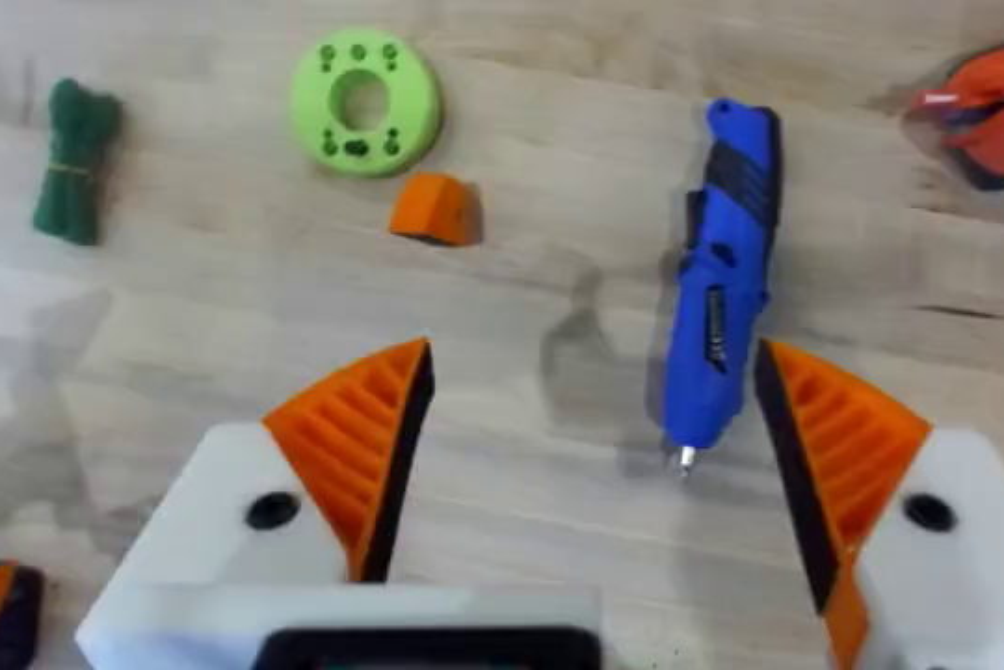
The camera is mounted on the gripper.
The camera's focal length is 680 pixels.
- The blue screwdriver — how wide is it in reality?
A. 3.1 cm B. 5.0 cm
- B
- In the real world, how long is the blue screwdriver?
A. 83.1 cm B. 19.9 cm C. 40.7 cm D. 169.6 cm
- B
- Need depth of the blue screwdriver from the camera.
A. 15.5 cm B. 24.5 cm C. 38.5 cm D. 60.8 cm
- C
